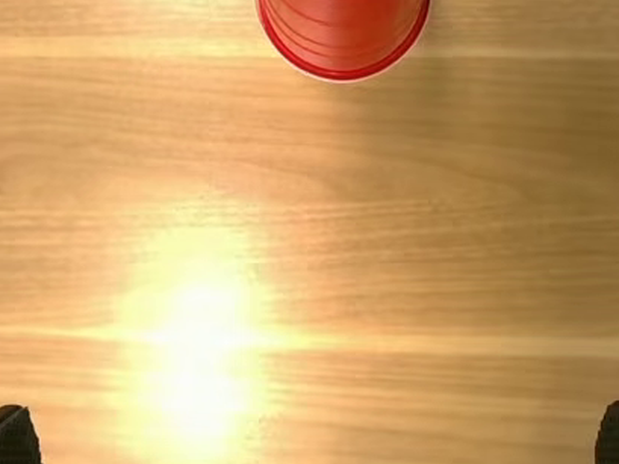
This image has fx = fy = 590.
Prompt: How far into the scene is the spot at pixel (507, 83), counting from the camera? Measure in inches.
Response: 12.7 inches

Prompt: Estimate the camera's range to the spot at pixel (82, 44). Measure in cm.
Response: 32.7 centimetres

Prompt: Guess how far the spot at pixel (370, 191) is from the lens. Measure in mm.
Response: 329 millimetres

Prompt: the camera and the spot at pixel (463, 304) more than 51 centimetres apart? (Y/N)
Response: N

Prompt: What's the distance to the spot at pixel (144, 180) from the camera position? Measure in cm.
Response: 33.3 centimetres

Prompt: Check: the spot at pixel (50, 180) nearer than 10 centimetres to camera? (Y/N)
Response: N

